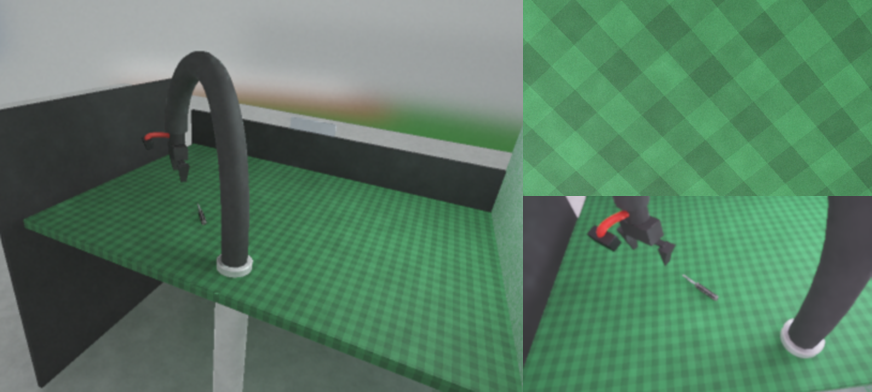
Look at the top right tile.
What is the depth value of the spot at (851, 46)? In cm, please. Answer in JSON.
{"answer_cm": 19.5}
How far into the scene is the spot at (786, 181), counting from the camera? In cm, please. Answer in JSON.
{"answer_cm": 21.6}
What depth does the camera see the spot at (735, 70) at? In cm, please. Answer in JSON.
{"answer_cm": 19.7}
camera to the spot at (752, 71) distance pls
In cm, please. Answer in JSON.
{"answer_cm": 19.8}
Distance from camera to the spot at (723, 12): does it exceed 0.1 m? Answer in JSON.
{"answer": true}
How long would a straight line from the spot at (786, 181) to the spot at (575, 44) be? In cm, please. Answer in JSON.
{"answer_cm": 13.1}
